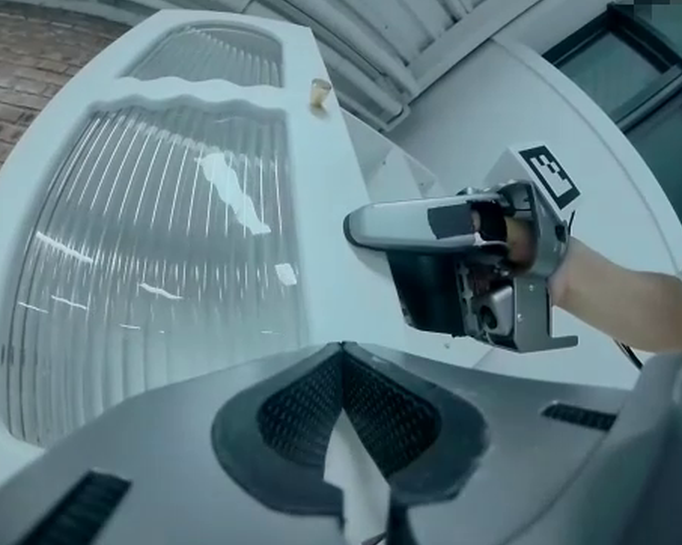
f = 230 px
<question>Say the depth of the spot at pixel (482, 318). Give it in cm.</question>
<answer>15.2 cm</answer>
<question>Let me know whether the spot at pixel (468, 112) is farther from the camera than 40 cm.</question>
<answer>yes</answer>
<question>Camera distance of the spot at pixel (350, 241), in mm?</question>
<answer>147 mm</answer>
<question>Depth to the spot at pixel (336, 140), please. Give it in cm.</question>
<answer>17.4 cm</answer>
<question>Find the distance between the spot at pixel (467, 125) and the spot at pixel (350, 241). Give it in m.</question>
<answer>1.297 m</answer>
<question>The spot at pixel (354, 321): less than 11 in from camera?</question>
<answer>yes</answer>
